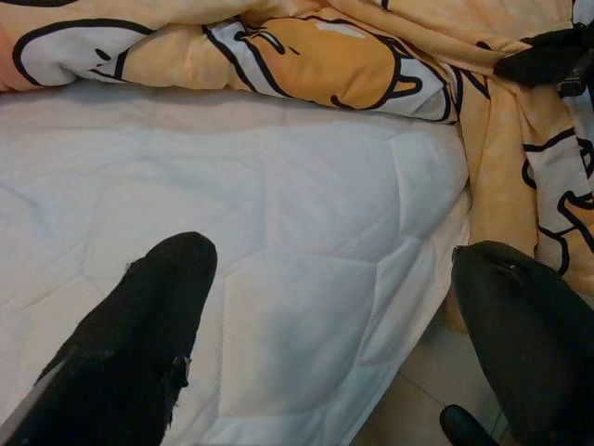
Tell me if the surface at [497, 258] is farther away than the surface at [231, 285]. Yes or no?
no
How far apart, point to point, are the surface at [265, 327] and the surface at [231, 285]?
1.4 inches
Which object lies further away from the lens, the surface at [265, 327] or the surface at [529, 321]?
the surface at [265, 327]
